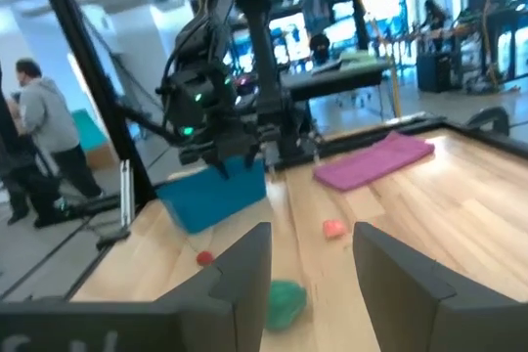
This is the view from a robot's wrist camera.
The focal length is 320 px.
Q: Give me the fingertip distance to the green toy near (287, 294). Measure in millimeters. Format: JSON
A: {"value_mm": 219}
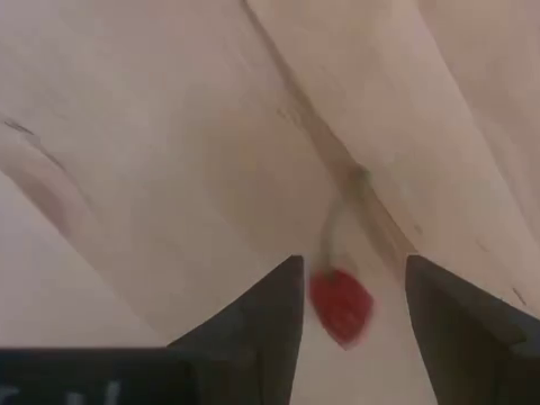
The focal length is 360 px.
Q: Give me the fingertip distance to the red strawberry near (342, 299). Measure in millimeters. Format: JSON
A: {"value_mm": 29}
